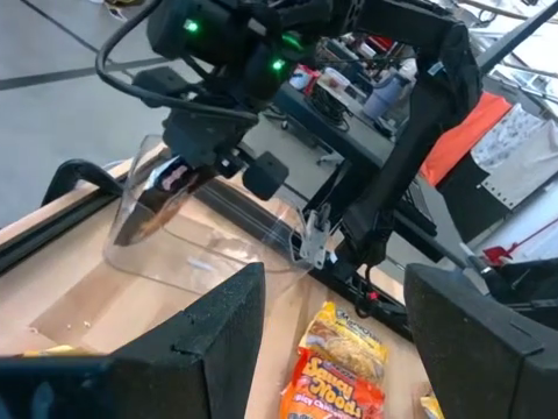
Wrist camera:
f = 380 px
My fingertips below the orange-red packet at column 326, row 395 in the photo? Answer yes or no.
No.

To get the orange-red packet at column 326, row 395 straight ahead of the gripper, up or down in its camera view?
down

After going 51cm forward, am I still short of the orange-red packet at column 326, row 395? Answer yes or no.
No.

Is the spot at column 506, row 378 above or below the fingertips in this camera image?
Below.

